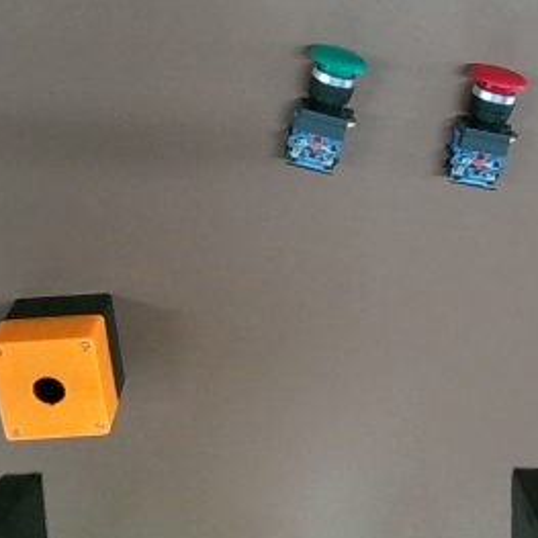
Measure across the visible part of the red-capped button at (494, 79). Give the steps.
Real size: about 3.6 cm
Edge pixels: (472, 73), (525, 87)
Apparent size = sqrt((525 - 472)^2 + (87 - 73)^2) = 55 px
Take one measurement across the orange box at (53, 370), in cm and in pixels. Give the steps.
Real size: about 9.6 cm
Edge pixels: (49, 299), (58, 436)
Apparent size = sqrt((58 - 49)^2 + (436 - 299)^2) = 137 px
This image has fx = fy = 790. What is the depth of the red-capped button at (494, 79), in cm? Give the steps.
Depth = focal length * real size / apparent size = 790 * 3.6 / 55 = 51.7 cm
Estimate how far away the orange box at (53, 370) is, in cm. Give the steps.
Depth = focal length * real size / apparent size = 790 * 9.6 / 137 = 55.4 cm
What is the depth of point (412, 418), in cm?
63.4
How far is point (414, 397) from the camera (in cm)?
62.7
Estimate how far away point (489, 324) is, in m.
0.607
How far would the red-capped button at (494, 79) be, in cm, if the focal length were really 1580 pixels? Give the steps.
Depth = focal length * real size / apparent size = 1580 * 3.6 / 55 = 103.4 cm
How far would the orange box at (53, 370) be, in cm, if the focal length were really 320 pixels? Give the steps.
Depth = focal length * real size / apparent size = 320 * 9.6 / 137 = 22.4 cm
